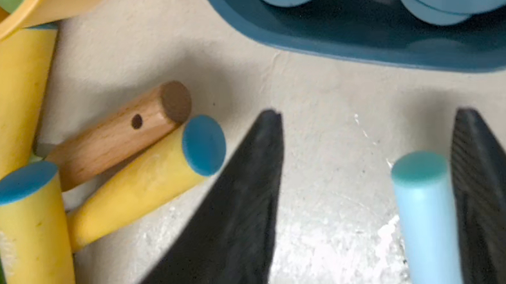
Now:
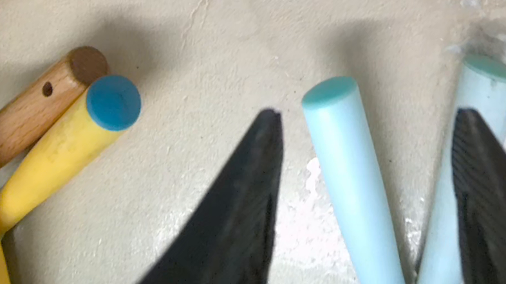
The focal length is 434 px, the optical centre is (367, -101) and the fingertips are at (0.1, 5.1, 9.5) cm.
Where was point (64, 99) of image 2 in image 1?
[153, 134]
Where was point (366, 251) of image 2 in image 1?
out of view
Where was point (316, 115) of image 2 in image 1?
[407, 195]
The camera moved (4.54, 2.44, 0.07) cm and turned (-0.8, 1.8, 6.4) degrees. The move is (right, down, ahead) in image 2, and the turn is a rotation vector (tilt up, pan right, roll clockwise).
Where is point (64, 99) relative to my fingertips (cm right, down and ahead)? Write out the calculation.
In image 1: (153, 134)
Lens distortion: small
Without the rotation = (153, 134) rotated by (0.8, -1.8, -6.4) degrees = (165, 153)
Shift in x = 165 - 64 = 101 px
Pixels from centre = 165 - 367 = -202 px
Depth = (focal length * move right - pixels from centre * move ahead) / shift = (434 * 4.54 - (-202) * 0.07) / 101 = (1970.36 - (-14.14)) / 101 = 1984.5 / 101 = 19.6 cm
Right of the camera ≈ -13.7 cm
Down from the camera ≈ 8.5 cm
From the fingertips = (right, down, depth) - fingertips = (-13.7, 8.5, 19.6) - (0.1, 5.1, 9.5) = (-13.8, 3.4, 10.1) cm
Between the fingers? no
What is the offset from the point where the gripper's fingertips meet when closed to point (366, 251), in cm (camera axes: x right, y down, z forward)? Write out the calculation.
In image 1: out of view, so can't triangulate
Depth ≈ 18.5 cm
Right of the camera ≈ 0.0 cm
Down from the camera ≈ 14.1 cm
From the fingertips = (right, down, depth) - fingertips = (0.0, 14.1, 18.5) - (0.1, 5.1, 9.5) = (-0.1, 9.0, 9.0) cm
Between the fingers? no
